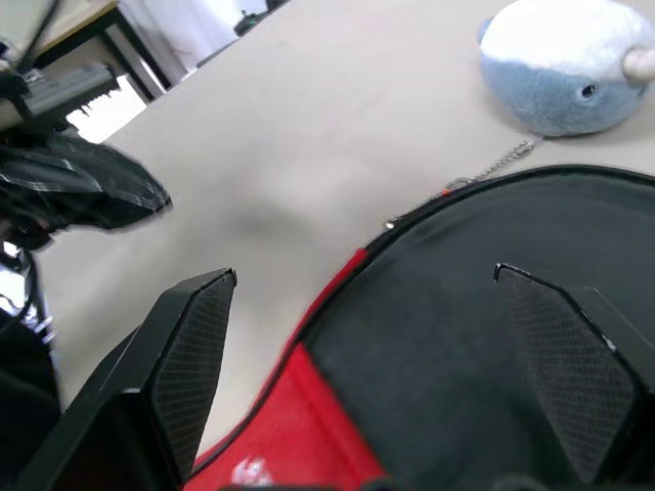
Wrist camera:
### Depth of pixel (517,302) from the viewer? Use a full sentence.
From where the picture was taken, pixel (517,302) is about 98 mm away.

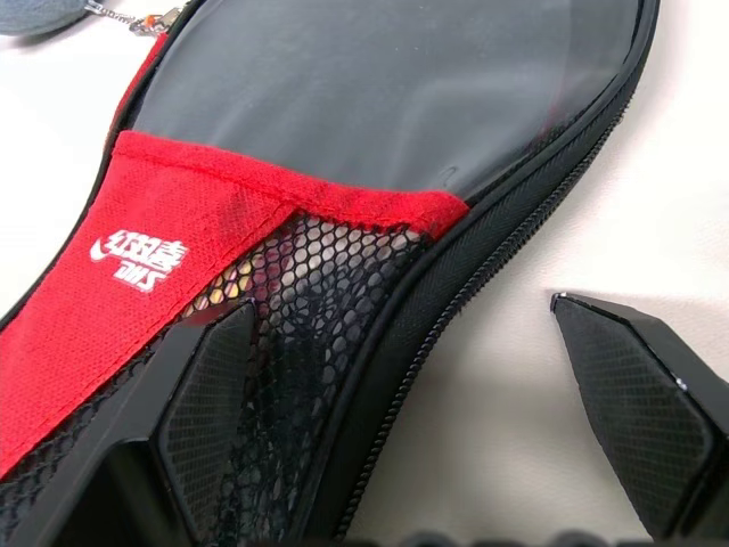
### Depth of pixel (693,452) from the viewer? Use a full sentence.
From where the picture was taken, pixel (693,452) is about 61 mm away.

